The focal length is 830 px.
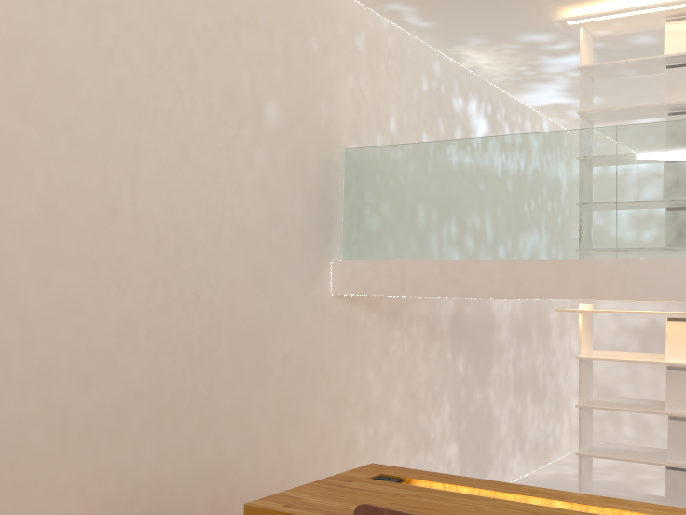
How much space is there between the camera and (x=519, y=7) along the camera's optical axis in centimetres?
582

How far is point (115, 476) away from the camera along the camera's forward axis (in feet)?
12.8

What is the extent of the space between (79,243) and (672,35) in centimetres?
420

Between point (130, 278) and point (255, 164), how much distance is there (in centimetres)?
116

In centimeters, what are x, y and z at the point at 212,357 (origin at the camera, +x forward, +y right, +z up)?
(448, -71, -54)

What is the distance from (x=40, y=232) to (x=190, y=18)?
1483 mm

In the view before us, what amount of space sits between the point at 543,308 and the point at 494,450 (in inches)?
76.9

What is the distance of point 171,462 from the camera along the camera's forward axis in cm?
422

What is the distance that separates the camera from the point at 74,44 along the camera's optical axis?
12.1ft

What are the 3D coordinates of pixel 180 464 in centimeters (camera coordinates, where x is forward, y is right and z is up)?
(428, -83, -106)

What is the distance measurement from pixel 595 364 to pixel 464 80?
13.8 feet

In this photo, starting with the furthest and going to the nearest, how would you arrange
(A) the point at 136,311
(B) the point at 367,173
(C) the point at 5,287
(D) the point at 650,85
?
(D) the point at 650,85, (B) the point at 367,173, (A) the point at 136,311, (C) the point at 5,287

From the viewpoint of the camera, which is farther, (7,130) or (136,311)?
(136,311)

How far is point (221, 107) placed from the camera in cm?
455

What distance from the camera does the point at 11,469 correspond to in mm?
3441

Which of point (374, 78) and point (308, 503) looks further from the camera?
point (374, 78)

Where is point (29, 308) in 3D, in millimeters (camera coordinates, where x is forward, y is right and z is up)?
(3508, -1320, -213)

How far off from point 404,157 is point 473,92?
8.13ft

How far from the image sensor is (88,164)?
377cm

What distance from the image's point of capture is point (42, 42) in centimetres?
356

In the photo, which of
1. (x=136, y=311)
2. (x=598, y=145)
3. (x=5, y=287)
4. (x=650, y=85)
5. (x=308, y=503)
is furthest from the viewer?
(x=650, y=85)

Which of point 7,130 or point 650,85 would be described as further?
point 650,85

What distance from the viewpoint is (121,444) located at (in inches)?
155
